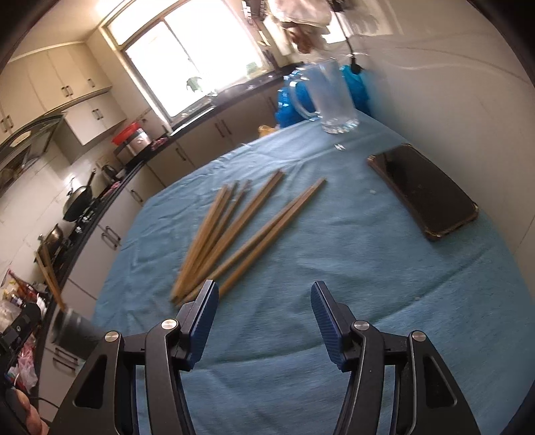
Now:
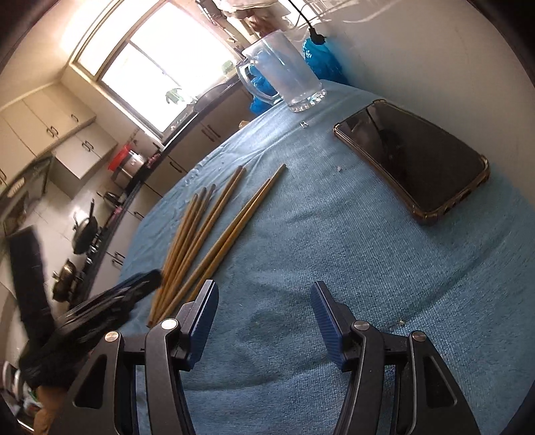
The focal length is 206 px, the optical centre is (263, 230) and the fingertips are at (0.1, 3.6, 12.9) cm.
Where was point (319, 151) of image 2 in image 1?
[355, 173]
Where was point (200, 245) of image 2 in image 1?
[239, 230]
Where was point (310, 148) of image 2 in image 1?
[346, 169]
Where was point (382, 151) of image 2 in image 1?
[406, 185]
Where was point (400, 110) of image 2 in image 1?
[422, 157]
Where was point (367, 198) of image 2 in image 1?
[394, 217]
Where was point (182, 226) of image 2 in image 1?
[213, 211]
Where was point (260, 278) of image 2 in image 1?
[310, 263]
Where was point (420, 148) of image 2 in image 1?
[433, 189]
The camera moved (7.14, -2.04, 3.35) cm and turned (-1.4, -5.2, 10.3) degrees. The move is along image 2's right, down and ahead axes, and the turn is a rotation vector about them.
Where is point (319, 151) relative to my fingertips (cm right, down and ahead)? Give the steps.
In image 1: (355, 173)
Lens distortion: too large to triangulate
Depth: about 20.9 cm
Right of the camera: about 6.2 cm
Down from the camera: about -8.8 cm
From the fingertips = (right, down, depth) - fingertips = (6.2, -8.8, 20.9) - (0.1, 3.6, 12.9) = (6.1, -12.4, 8.0) cm
Between the fingers? no
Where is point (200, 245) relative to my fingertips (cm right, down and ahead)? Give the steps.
In image 1: (239, 230)
Lens distortion: small
With the camera's turn undone = (239, 230) rotated by (1.4, 5.2, -10.3) degrees = (258, 228)
Parallax in x = 258 - 200 = 58 px
Pixels from centre = 258 - 263 = -5 px
Depth = (focal length * move right - pixels from centre * move ahead) / parallax = (206 * 7.14 - (-5) * 3.35) / 58 = (1470.84 - (-16.75)) / 58 = 1487.59 / 58 = 25.6 cm
Right of the camera: about -8.2 cm
Down from the camera: about 1.9 cm
From the fingertips = (right, down, depth) - fingertips = (-8.2, 1.9, 25.6) - (0.1, 3.6, 12.9) = (-8.3, -1.7, 12.7) cm
Between the fingers? no
